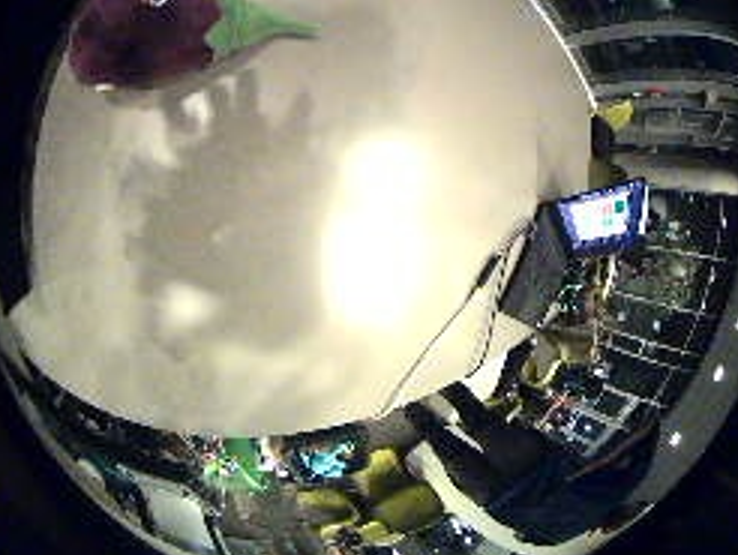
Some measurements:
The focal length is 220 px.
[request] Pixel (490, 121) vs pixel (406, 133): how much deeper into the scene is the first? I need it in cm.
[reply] 5.0
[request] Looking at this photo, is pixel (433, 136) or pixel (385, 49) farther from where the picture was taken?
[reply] pixel (433, 136)
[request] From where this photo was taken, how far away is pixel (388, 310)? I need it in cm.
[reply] 28.6
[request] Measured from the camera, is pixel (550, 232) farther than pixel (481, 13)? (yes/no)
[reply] Yes.
